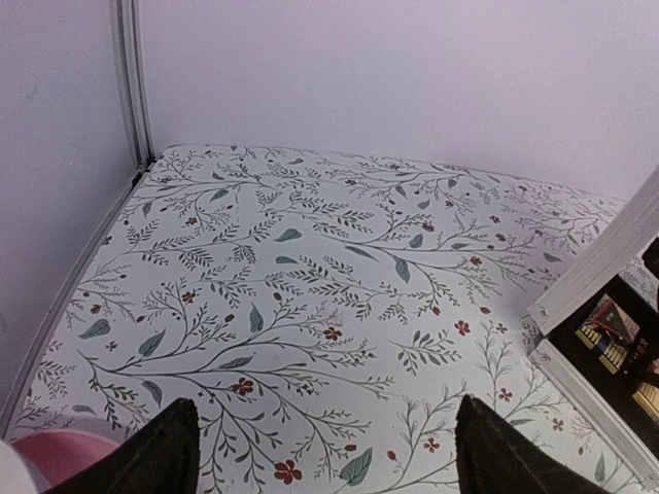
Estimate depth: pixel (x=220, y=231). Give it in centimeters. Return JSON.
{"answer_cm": 38.5}
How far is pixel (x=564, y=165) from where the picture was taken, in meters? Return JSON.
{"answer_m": 0.551}
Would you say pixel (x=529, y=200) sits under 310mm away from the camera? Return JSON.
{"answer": false}
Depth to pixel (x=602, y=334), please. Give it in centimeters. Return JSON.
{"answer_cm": 28.0}
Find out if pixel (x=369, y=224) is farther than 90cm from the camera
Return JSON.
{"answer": false}
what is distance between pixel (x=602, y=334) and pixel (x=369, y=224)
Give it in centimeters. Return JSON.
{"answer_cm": 30.0}
